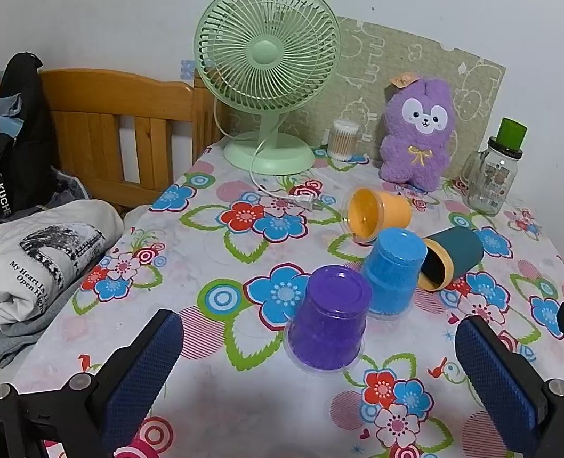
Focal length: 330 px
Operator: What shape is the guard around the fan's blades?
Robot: The guard around the fan's blades is round.
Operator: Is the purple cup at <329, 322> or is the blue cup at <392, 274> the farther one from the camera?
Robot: I think the blue cup.
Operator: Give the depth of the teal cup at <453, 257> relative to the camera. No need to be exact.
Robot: I'd estimate 35 centimetres.
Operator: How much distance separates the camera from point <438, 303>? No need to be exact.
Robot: That's 35 centimetres.
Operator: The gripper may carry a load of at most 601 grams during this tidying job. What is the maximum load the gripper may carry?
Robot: 601 grams
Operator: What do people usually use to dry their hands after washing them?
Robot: A towel
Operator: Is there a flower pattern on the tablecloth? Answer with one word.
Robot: Yes
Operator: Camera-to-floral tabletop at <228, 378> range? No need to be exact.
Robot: Maybe 26 centimetres.
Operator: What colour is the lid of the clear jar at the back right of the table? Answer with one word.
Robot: Green
